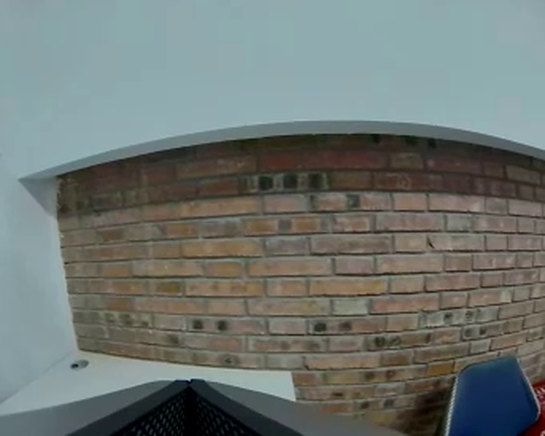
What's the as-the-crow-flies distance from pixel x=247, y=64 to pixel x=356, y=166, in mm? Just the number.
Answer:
389
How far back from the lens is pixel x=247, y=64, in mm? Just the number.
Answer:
544
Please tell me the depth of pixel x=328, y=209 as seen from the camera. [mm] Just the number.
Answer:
701
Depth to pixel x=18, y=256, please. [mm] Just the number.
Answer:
461
